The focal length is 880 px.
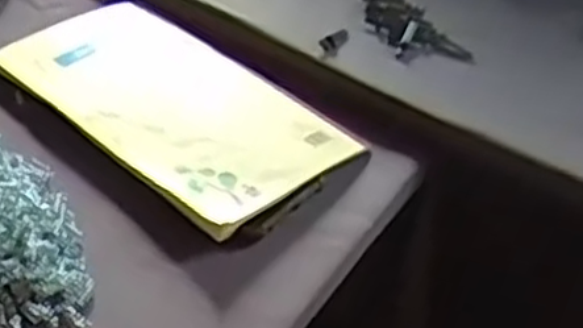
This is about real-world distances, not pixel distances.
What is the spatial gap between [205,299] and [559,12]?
0.403 meters

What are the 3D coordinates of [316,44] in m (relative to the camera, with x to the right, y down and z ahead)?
(0.015, -0.081, 0.621)

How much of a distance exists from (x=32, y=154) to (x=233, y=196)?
121mm

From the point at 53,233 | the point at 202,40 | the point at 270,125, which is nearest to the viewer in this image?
the point at 53,233

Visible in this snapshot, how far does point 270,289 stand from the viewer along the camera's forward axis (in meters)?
0.469

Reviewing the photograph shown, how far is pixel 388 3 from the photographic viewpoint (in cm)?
68.8

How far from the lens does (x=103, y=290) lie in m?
0.441

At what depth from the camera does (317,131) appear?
0.569 m

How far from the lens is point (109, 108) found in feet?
1.786

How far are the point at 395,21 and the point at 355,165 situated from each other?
15.3cm

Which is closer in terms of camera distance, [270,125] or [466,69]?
[270,125]

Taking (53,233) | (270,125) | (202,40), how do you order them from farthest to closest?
(202,40), (270,125), (53,233)

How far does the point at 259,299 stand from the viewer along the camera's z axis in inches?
18.09

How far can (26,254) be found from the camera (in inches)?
17.09

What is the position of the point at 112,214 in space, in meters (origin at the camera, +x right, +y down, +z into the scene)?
(-0.100, 0.028, 0.485)

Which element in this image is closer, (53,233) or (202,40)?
(53,233)

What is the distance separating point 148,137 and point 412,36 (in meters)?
0.224

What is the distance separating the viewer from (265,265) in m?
0.479

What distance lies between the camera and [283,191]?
51.8cm

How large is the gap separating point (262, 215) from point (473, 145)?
0.154 meters

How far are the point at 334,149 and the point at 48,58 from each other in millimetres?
194

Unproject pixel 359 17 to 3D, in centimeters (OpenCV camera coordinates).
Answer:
(4.8, -10.7, 67.9)
